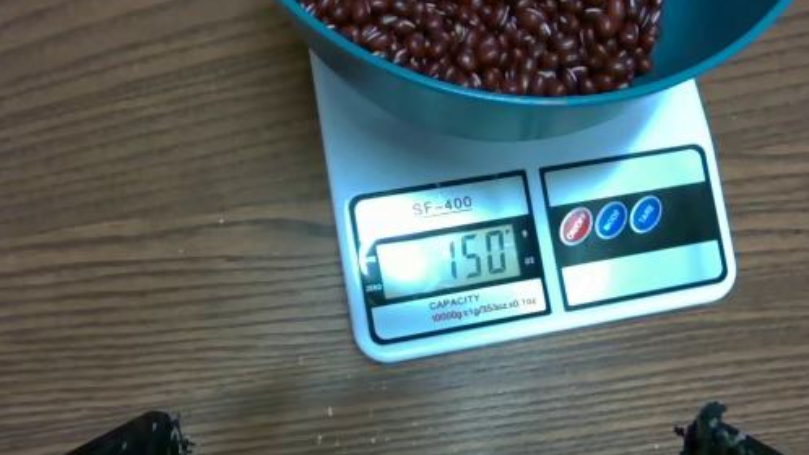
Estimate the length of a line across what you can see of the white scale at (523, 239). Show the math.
Physical size ≈ 15.1 cm
Opposite edges: (334, 212), (712, 147)
Size in the image = √((712 − 334)² + (212 − 147)²) = 384 px
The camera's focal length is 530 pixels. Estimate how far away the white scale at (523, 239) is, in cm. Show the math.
Distance from the camera = focal length × physical size / size in the image = 530 × 15.1 / 384 = 20.8 cm
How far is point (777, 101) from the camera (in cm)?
24.1
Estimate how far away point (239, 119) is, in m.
0.221
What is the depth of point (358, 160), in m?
0.199
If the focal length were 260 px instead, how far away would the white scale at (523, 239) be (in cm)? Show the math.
Distance from the camera = focal length × physical size / size in the image = 260 × 15.1 / 384 = 10.2 cm
